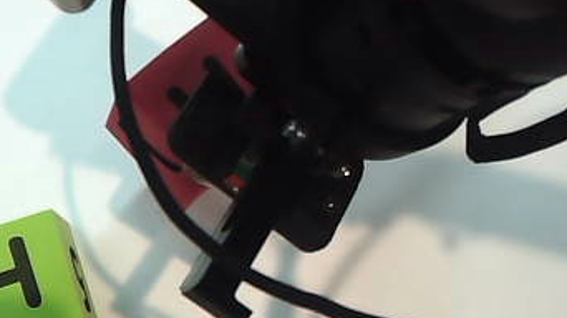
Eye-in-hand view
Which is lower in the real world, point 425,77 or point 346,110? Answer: Point 346,110 is lower.
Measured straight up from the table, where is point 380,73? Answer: It's 0.200 m up.
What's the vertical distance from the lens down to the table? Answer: The camera is at 0.367 m.
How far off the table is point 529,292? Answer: It's 0.000 m up.
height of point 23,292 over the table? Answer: It's 0.050 m up.
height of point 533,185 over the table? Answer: Its height is 0.000 m.
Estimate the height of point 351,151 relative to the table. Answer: It's 0.165 m up.
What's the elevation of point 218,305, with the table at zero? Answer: Its height is 0.168 m.
